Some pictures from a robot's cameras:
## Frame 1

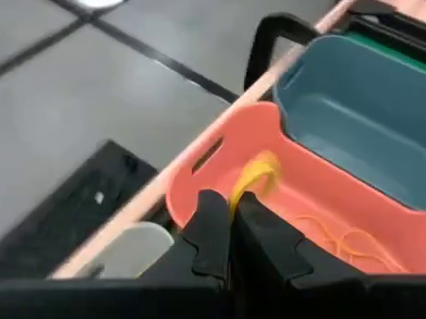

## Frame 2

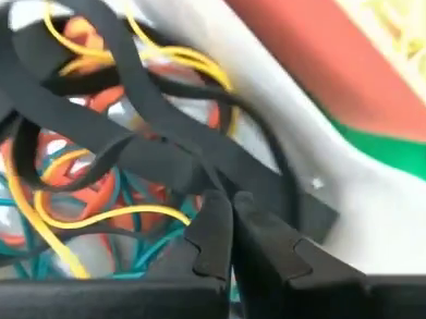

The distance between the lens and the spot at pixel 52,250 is 14 cm.
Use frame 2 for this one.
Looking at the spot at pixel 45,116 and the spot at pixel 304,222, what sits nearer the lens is the spot at pixel 45,116.
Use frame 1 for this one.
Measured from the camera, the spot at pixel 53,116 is 144 cm away.
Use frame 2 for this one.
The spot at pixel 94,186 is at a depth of 14 cm.
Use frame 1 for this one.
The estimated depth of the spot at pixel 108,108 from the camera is 149 cm.
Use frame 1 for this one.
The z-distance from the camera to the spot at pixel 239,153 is 34 cm.
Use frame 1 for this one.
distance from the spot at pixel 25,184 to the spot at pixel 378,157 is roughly 123 cm
